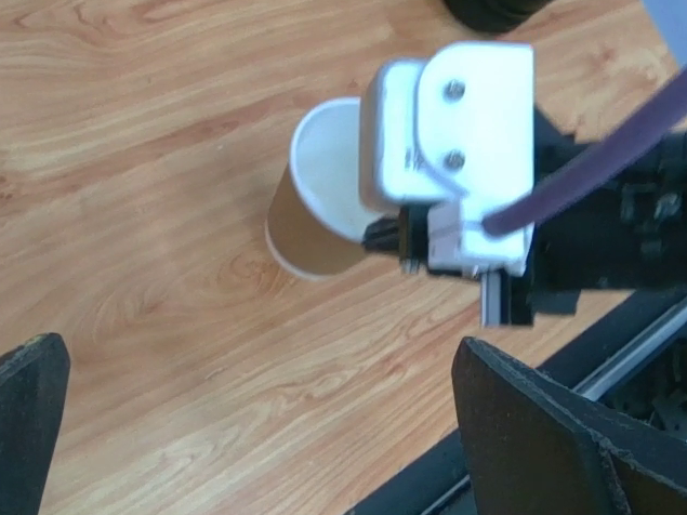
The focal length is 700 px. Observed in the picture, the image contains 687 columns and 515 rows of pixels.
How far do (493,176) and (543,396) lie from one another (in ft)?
0.328

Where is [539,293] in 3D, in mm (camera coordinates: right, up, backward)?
(68, -13, -256)

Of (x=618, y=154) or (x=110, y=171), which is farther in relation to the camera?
(x=110, y=171)

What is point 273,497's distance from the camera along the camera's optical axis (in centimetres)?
42.9

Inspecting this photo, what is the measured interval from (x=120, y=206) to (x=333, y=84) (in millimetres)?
202

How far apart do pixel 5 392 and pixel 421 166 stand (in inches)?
4.96

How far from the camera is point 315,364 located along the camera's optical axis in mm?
470

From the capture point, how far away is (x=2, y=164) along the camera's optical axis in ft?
1.312

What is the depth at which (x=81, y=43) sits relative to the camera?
0.448 m

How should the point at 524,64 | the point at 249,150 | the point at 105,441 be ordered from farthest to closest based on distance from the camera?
the point at 249,150
the point at 105,441
the point at 524,64

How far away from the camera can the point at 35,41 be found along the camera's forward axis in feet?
1.417

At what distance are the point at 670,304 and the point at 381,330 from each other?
318 mm

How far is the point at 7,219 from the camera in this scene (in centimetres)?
39.3

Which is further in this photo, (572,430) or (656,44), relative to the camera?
(656,44)

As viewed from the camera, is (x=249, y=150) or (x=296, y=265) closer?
(x=296, y=265)

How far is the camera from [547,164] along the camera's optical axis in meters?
0.266

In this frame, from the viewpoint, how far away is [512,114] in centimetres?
20.1

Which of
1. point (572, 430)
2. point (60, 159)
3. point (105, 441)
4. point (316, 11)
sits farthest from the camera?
point (316, 11)

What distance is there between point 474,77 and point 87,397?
293 mm

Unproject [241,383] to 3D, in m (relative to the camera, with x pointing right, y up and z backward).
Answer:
(-0.066, -0.080, -0.439)

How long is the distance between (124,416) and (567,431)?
34.5cm

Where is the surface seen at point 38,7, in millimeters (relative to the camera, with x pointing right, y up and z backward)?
(-200, 164, -440)

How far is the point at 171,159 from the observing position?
45.8 centimetres
